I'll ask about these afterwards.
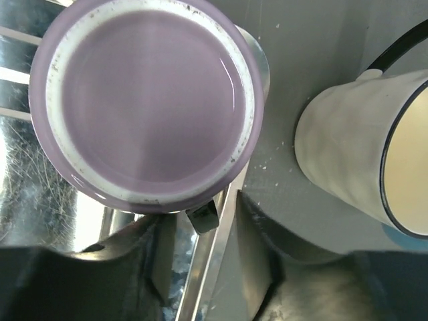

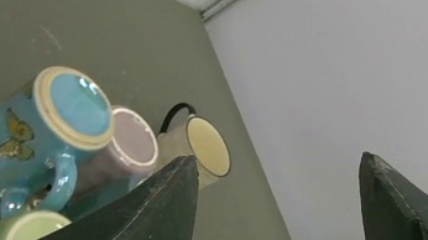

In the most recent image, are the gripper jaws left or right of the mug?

Right.

